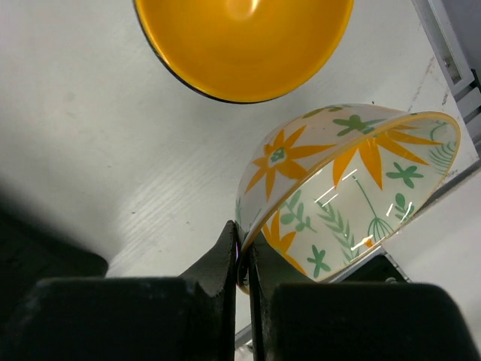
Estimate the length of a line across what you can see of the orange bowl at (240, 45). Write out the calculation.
True size: about 10.0 cm
Opposite edges: (154, 51), (334, 51)
Size in the image = 334 - 154 = 180 px
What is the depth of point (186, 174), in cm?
26.1
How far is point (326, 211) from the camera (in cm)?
18.5
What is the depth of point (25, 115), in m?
0.22
